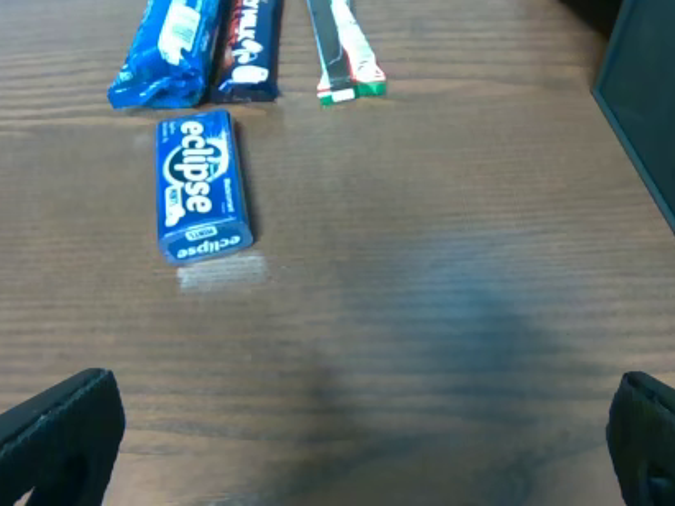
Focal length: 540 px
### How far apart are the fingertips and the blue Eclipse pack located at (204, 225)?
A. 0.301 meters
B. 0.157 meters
B

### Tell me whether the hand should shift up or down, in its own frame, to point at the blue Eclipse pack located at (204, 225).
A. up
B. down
B

